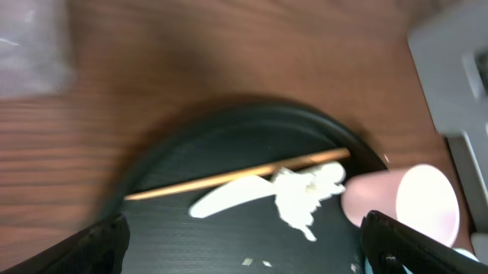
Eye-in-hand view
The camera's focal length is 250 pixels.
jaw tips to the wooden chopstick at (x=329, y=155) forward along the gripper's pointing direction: 6.9 in
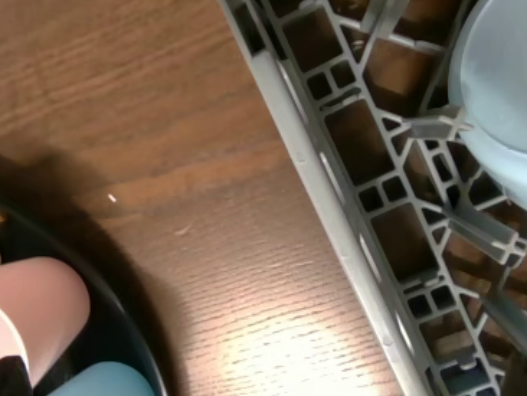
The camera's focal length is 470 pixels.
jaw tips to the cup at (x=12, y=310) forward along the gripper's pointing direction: 4.4 in
